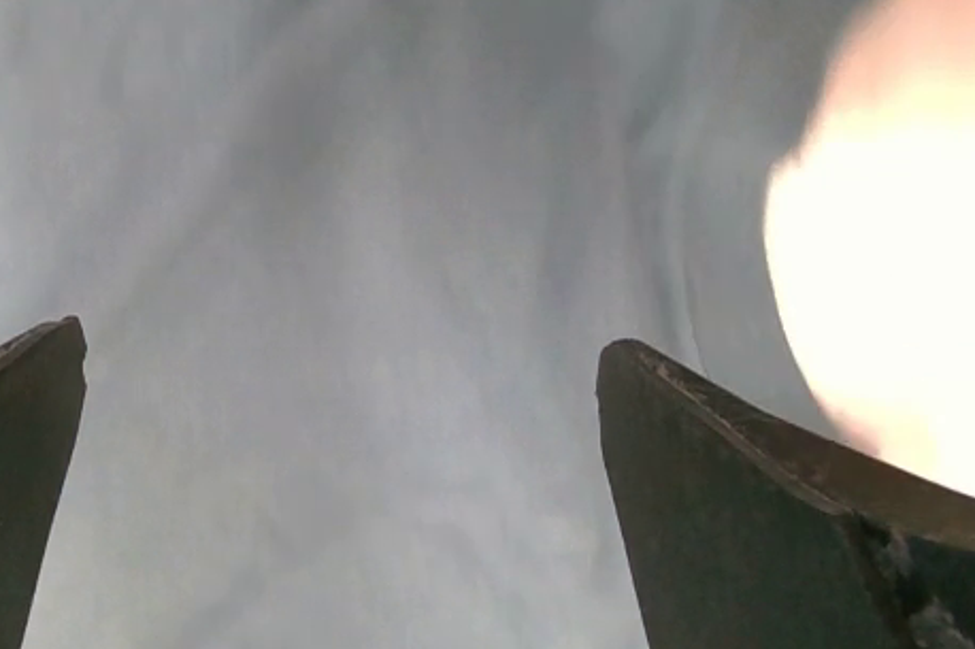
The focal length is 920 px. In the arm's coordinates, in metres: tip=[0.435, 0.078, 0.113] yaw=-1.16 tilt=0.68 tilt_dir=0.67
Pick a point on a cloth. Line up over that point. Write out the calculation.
Cloth: at (265, 47)
Where the gripper would land: (419, 229)
Gap right in the picture ~ -0.041 m
Gap up in the picture ~ 0.047 m
Picture right, in the arm's axes = (cos(yaw), sin(yaw)) = (cos(-1.16), sin(-1.16)) = (0.399, -0.917)
Picture up, in the arm's axes = (-sin(yaw), cos(yaw)) = (0.917, 0.399)
Move = gap right * picture right + gap up * picture up = -0.041 * (0.399, -0.917) + 0.047 * (0.917, 0.399) = (0.027, 0.056) m
New position = tip + move = (0.435, 0.078) + (0.027, 0.056) = (0.462, 0.134) m
Length of the move = sqrt(0.027**2 + 0.056**2) = 0.062 m
Lined up already (within 0.02 m)? 0.062 >= 0.02, so no
